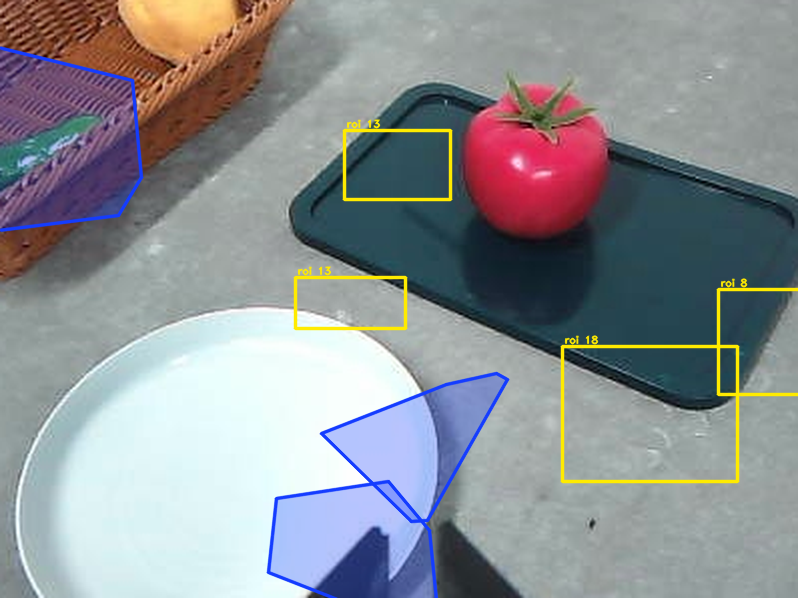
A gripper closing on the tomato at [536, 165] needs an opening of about 0.075m.
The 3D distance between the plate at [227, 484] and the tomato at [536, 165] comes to 0.217m.
